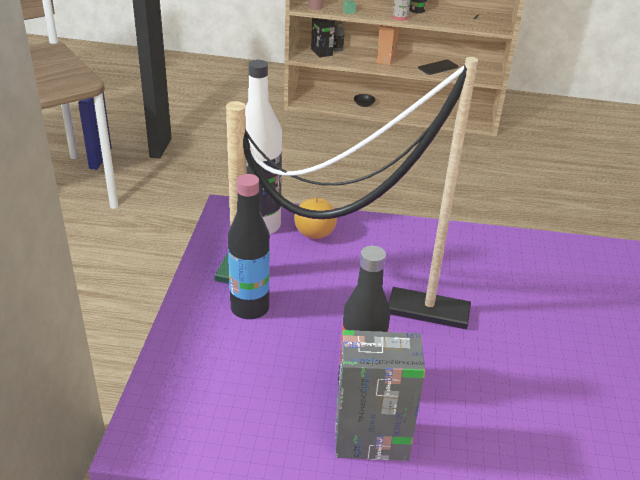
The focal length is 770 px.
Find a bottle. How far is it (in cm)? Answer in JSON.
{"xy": [249, 253], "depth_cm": 108.0}
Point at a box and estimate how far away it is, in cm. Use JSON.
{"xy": [378, 394], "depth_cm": 89.0}
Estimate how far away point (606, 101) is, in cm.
347.8
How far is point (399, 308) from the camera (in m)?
1.17
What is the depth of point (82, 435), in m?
1.75
